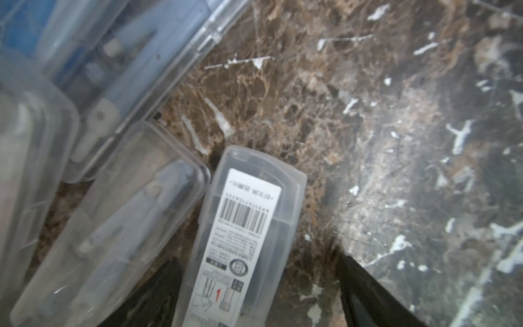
- whats the distance to the white barcode label at (246, 224) from the gripper fingers
Tell me briefly.
- 1.2 inches in a straight line.
